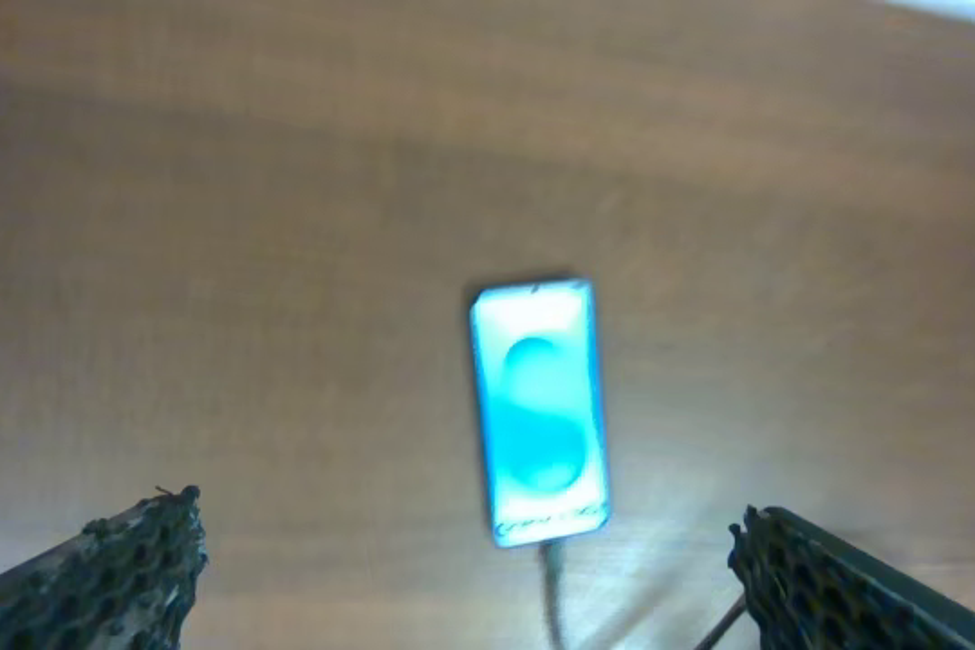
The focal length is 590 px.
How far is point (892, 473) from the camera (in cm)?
43.2
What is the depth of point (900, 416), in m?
0.431
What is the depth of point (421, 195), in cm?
35.0
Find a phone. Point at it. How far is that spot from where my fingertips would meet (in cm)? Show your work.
Where the fingertips would meet: pixel (475, 533), depth: about 9.5 cm
Phone: pixel (529, 318), depth: about 35.5 cm
Forward = object depth - fingertip depth = 35.5 - 9.5 = 26.0 cm
Right of the fingertips: about 3.0 cm
Down from the fingertips: about -3.8 cm
Distance = sqrt(forward^2 + right^2 + down^2) = sqrt(26.0^2 + 3.0^2 + (-3.8)^2) = 26.4 cm
